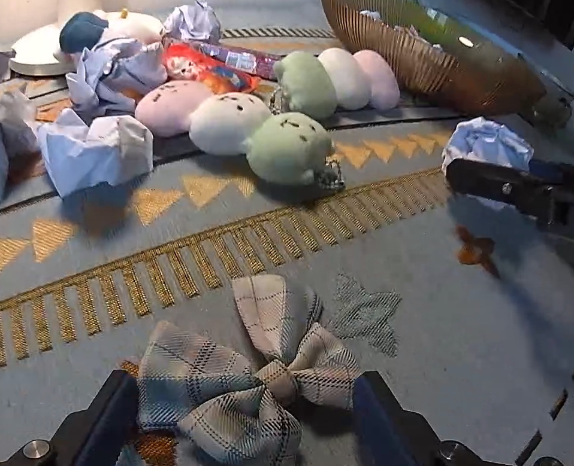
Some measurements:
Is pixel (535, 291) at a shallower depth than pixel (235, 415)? No
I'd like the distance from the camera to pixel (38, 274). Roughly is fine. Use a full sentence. In camera coordinates, pixel (38, 274) has a depth of 5 inches.
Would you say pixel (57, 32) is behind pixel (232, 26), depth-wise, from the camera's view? No
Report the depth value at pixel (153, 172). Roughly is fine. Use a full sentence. In this image, the depth of pixel (153, 172) is roughly 7 inches.
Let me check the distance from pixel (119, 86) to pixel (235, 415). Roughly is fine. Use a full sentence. The direct distance between pixel (119, 86) and pixel (235, 415) works out to 8 inches.
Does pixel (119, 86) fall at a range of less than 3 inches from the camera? No
